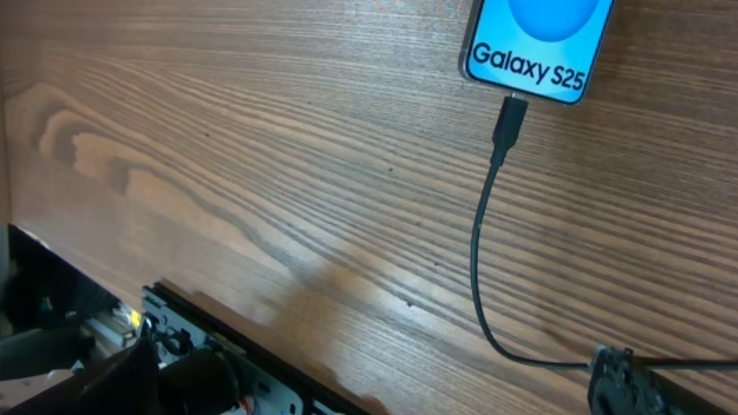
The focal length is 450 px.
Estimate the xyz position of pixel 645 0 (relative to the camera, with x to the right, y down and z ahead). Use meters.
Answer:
(0.142, -0.106, 0.225)

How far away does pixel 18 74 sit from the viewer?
61.7cm

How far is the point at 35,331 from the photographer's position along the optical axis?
1.90m

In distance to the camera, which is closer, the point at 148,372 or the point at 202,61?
the point at 148,372

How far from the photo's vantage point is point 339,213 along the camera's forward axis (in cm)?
35.2

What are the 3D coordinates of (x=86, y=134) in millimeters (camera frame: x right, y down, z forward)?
(-342, -88, 544)

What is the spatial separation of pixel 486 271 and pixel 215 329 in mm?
280

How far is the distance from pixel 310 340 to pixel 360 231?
0.12 m

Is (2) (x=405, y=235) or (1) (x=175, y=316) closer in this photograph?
(2) (x=405, y=235)

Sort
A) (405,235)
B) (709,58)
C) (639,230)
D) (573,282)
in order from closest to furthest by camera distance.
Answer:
1. (709,58)
2. (639,230)
3. (573,282)
4. (405,235)

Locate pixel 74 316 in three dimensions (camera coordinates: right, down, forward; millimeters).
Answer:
(-1273, 469, 1943)

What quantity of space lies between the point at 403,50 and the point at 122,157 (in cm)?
36.8

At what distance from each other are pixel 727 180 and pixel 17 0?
78.3cm

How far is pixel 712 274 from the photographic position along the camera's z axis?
227 millimetres

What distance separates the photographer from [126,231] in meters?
0.53

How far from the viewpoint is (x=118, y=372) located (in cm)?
8.1

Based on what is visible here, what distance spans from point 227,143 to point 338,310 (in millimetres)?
181

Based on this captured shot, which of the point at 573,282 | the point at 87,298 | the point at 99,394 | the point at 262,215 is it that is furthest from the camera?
the point at 87,298

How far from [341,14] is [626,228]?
0.775ft

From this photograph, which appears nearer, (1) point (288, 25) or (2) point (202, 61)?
(1) point (288, 25)

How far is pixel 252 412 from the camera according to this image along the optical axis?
401 millimetres

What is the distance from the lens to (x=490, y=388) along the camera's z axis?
304mm

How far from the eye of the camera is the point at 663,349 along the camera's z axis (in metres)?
0.24
